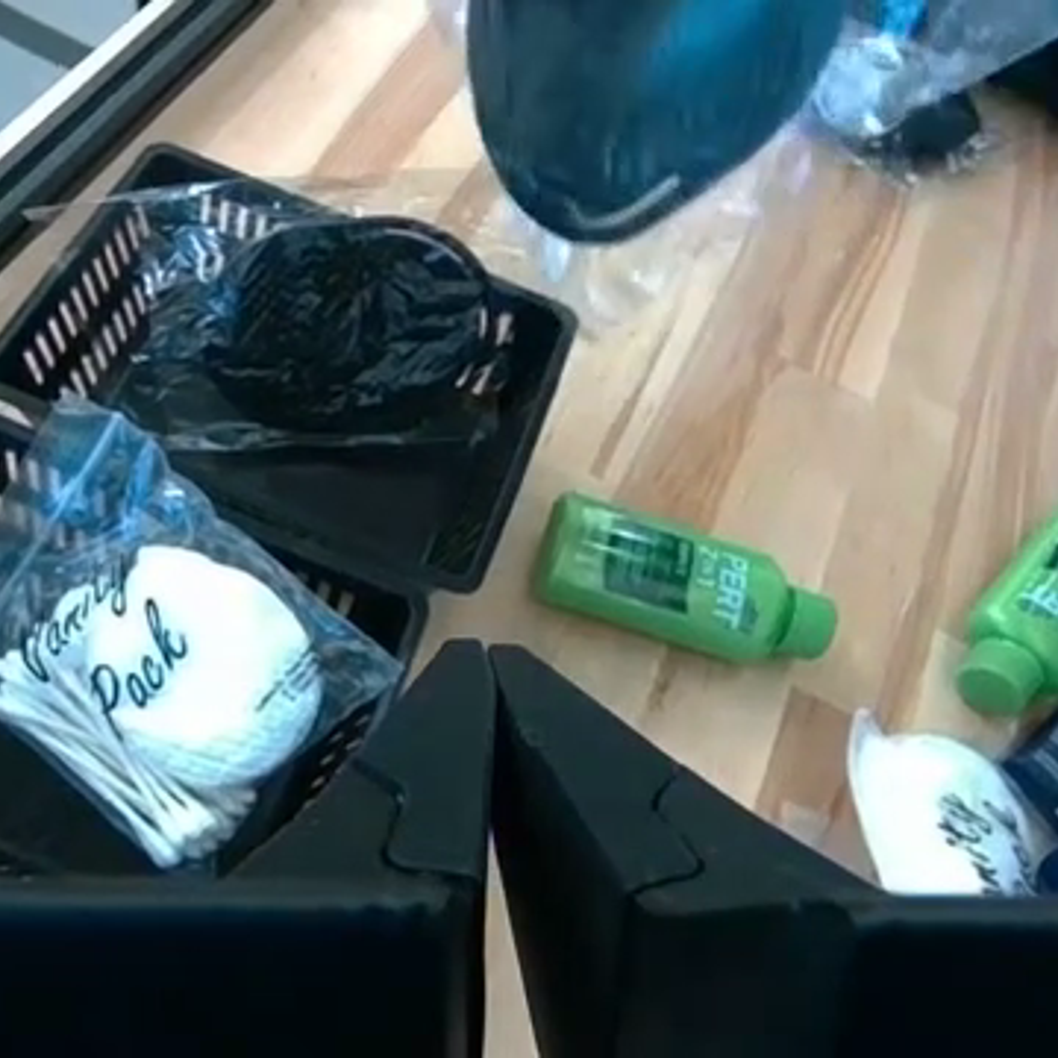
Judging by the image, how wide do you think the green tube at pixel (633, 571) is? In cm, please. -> 3.7 centimeters
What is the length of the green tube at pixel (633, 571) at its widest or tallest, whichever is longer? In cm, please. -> 10.1 centimeters
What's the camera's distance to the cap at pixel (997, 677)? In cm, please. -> 31.9 centimeters
